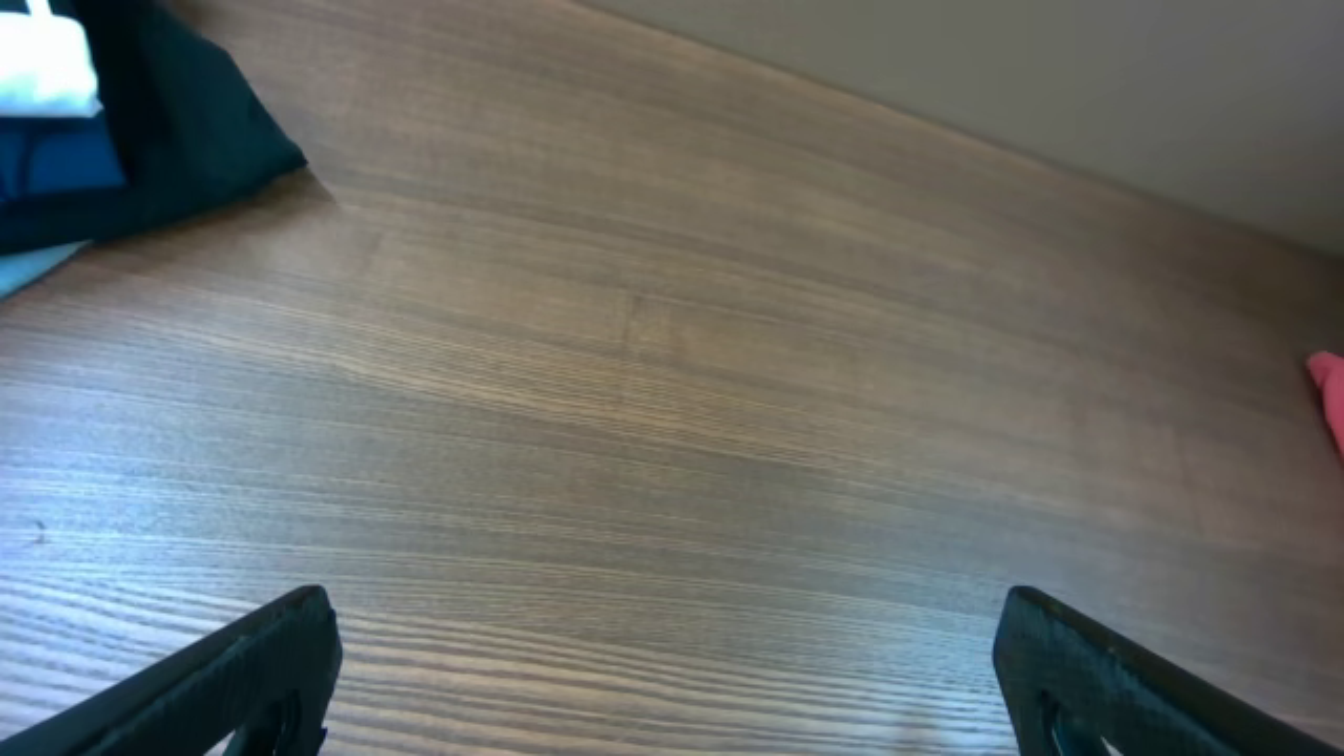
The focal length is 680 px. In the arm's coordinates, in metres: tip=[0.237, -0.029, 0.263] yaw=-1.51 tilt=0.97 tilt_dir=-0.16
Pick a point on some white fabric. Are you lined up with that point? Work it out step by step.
White fabric: at (49, 76)
Spot straight below the gripper: (496, 698)
Gap right in the picture ≈ -0.226 m
Gap up in the picture ≈ 0.235 m
Picture right, in the arm's axes = (cos(yaw), sin(yaw)) = (cos(-1.51), sin(-1.51)) = (0.061, -0.998)
Picture up, in the arm's axes = (-sin(yaw), cos(yaw)) = (0.998, 0.061)
Move = gap right · picture right + gap up · picture up = -0.226 · (0.061, -0.998) + 0.235 · (0.998, 0.061) = (0.221, 0.240) m
New position = tip + move = (0.237, -0.029) + (0.221, 0.240) = (0.458, 0.211) m
Length of the move = √(0.221² + 0.240²) = 0.326 m
Lined up (within 0.02 m)? 0.326 ≥ 0.02, so no
